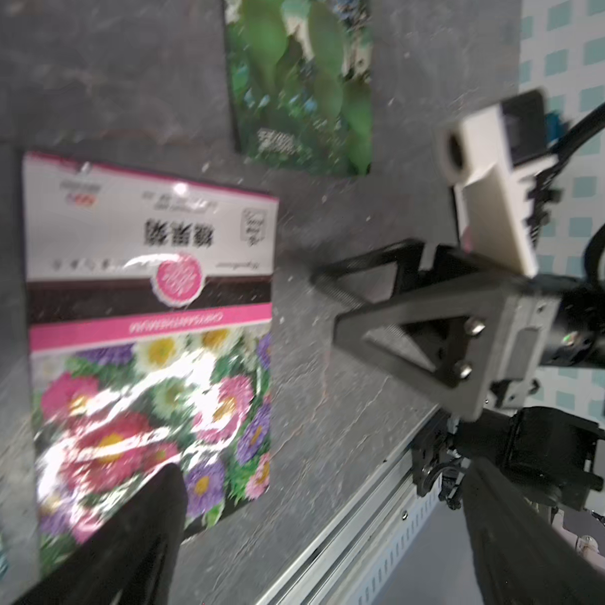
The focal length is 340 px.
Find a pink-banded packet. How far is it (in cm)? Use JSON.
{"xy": [151, 250], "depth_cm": 15.5}
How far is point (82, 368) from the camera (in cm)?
13.9
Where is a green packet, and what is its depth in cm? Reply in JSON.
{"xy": [299, 45], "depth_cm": 20.6}
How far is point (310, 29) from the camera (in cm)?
21.1
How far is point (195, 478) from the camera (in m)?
0.182
